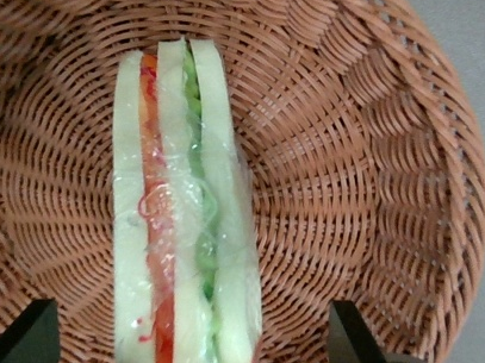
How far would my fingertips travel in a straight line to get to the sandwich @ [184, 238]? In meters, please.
0.026
